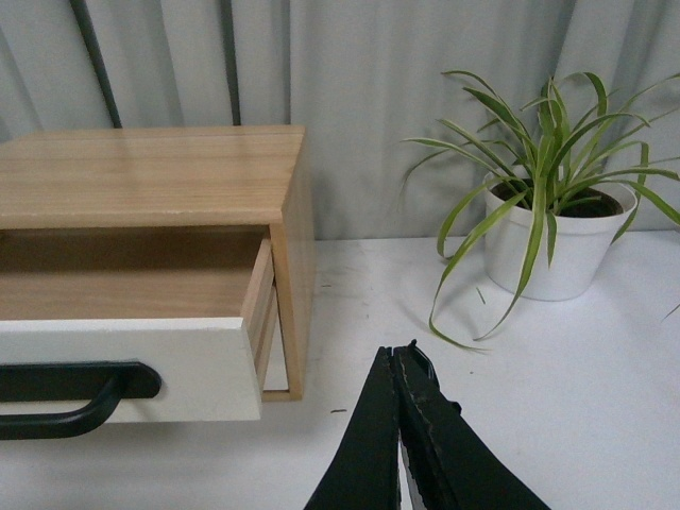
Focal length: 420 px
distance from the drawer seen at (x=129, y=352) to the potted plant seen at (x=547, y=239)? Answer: 43.9 cm
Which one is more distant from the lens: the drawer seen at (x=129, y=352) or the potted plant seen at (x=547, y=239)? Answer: the potted plant
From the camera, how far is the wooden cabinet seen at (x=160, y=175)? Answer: 38.3 cm
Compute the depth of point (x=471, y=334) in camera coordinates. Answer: 51.0 cm
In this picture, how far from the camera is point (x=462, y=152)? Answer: 54.8 cm
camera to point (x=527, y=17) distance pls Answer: 52.9 cm
